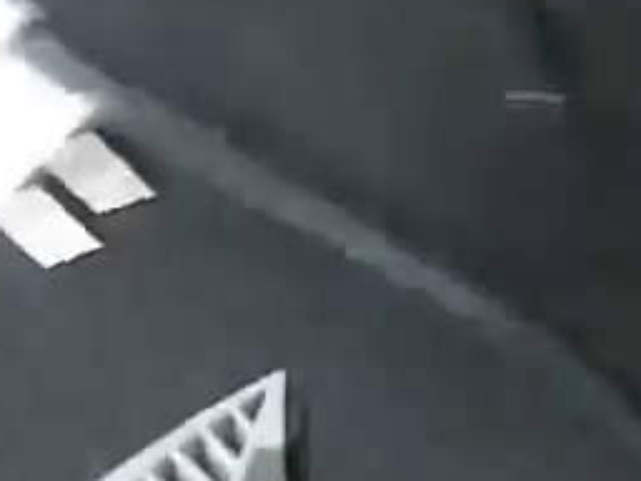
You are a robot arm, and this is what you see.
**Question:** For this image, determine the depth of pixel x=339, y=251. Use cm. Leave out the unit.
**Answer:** 18.4

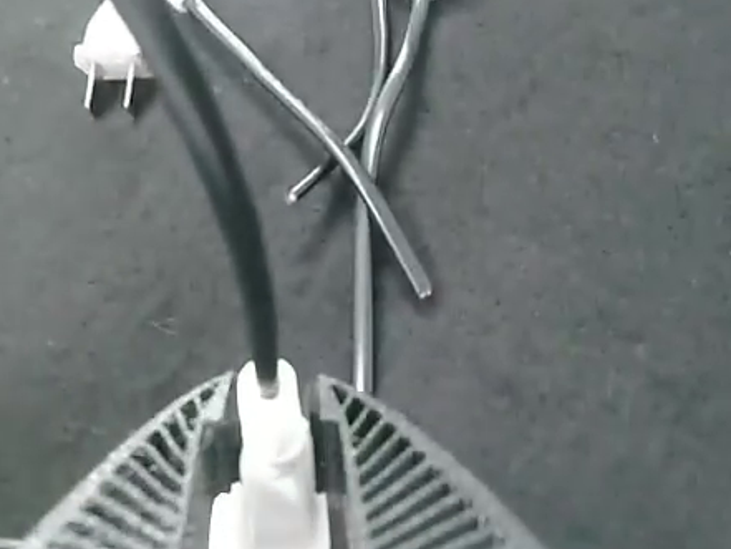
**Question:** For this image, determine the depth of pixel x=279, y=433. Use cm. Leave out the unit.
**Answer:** 12.0

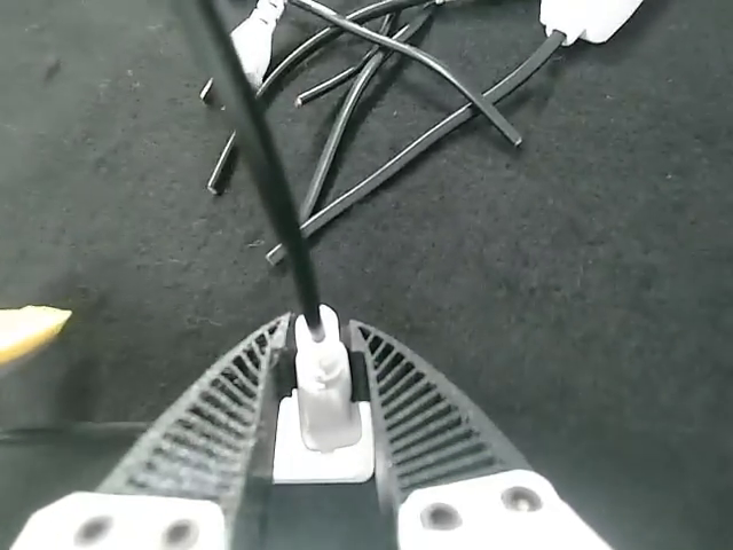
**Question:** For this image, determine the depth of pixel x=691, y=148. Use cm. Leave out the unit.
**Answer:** 16.8

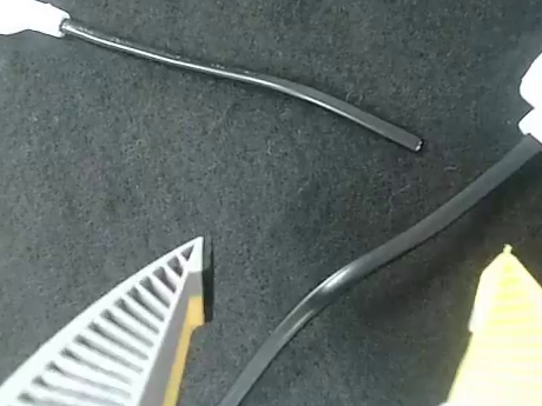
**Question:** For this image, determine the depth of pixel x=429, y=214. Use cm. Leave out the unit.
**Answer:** 15.1

